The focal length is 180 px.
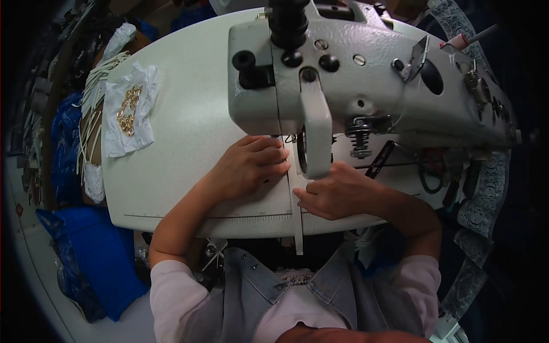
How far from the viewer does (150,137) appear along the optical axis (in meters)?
0.316

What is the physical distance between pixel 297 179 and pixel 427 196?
318mm

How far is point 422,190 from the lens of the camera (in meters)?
0.287

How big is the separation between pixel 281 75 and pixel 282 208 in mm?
261

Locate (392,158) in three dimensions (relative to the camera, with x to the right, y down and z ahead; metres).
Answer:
(0.229, -0.027, 0.282)

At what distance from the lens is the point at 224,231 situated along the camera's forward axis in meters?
0.332

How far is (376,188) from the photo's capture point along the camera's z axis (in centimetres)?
22.8

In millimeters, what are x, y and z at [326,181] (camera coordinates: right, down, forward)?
(71, 13, 231)

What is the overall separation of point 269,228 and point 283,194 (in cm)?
7.0

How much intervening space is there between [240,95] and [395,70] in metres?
0.095

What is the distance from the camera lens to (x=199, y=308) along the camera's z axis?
18.9 centimetres

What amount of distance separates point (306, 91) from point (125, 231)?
1.160 m

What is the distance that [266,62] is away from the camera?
81 millimetres

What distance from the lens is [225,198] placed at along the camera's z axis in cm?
25.6

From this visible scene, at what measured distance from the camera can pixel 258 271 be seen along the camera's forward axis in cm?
30.3

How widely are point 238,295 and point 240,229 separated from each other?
0.132 metres

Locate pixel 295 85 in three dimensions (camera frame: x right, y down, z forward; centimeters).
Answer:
(1.1, -4.5, 8.2)

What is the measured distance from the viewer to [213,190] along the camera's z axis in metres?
0.254
